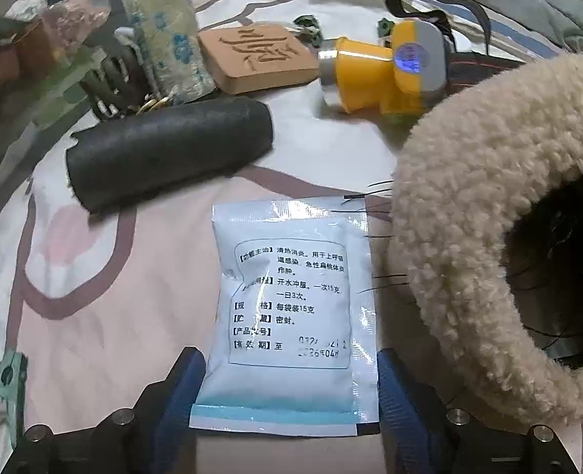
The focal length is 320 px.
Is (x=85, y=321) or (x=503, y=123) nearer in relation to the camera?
(x=503, y=123)

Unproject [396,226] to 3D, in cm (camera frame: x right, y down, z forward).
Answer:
(3.4, -0.4, 9.9)

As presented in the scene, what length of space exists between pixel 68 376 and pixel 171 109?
0.447 feet

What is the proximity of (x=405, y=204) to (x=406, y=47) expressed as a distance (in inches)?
3.61

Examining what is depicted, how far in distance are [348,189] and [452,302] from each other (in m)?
0.086

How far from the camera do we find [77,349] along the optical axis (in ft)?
0.371

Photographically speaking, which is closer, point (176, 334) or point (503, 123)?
point (503, 123)

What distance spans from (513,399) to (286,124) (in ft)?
0.564

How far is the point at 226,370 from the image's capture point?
10.1cm

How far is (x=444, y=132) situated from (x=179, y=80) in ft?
0.474

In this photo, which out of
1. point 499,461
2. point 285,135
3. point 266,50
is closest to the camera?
point 499,461

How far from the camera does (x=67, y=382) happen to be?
10.5 cm

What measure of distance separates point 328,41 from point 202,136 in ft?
0.305

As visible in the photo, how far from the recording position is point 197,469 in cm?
8.7

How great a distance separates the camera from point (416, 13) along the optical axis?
0.509 feet

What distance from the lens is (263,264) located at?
0.395ft

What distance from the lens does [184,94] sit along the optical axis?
0.543ft

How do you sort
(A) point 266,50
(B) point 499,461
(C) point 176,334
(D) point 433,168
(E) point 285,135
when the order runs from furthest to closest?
(A) point 266,50 > (E) point 285,135 > (C) point 176,334 > (D) point 433,168 > (B) point 499,461

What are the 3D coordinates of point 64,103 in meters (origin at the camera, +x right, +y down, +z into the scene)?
(-0.186, -0.118, 0.196)

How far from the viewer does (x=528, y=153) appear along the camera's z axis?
60 mm

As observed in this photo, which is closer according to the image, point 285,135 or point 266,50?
point 285,135

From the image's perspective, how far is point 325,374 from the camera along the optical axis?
10.2 centimetres

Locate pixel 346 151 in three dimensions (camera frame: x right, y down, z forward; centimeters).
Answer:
(2.9, -4.6, 16.4)
